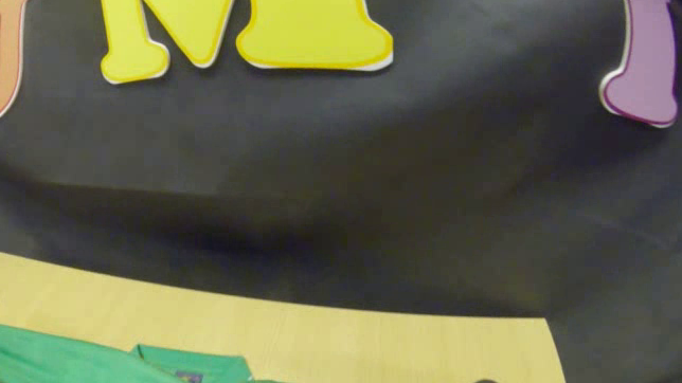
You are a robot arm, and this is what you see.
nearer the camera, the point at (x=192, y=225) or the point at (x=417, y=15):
The point at (x=417, y=15)
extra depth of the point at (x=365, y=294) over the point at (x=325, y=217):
7 cm
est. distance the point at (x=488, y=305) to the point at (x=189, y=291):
48 cm
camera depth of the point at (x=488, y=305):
48 cm
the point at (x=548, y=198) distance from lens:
37 cm
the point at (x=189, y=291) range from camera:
47 cm
